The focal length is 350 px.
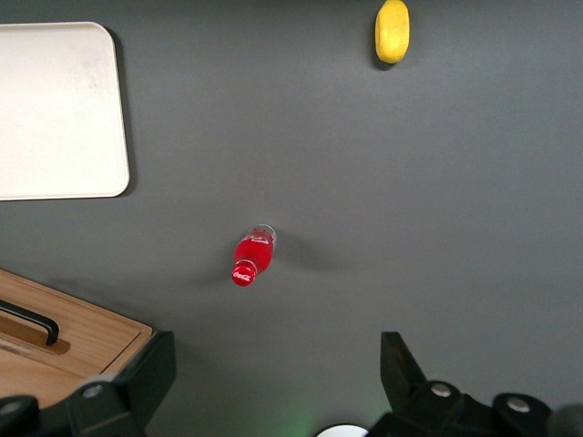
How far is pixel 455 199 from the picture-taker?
1.954 feet

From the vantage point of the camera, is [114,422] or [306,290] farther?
[306,290]

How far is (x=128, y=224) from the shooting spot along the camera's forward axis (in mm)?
604

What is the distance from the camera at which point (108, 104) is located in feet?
1.854

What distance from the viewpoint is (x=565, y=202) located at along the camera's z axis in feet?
1.961

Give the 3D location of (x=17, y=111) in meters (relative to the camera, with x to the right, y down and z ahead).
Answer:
(-0.453, -0.176, 0.567)

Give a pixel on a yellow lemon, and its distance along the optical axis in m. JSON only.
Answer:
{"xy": [393, 31], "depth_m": 0.498}

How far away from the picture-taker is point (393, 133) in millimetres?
575

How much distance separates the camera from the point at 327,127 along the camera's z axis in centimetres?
57.3

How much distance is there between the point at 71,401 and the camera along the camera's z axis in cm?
9.4

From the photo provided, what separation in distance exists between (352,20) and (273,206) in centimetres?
31.8

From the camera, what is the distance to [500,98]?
0.565 m

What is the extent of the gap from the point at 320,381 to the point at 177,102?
0.557 meters

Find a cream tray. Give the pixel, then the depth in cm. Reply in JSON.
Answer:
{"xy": [55, 108], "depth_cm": 56.6}

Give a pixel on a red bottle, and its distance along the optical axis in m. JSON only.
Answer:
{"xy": [253, 256], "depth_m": 0.461}

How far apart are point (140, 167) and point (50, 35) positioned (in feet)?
0.789

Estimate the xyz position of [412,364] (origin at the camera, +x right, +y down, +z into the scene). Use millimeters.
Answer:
(38, 48, 114)

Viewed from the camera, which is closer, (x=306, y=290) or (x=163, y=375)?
(x=163, y=375)

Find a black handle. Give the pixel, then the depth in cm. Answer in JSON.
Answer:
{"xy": [37, 319], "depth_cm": 50.2}

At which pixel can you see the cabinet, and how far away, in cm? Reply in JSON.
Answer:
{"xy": [81, 341], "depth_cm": 53.4}

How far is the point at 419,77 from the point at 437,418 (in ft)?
1.877

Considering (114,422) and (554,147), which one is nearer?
(114,422)
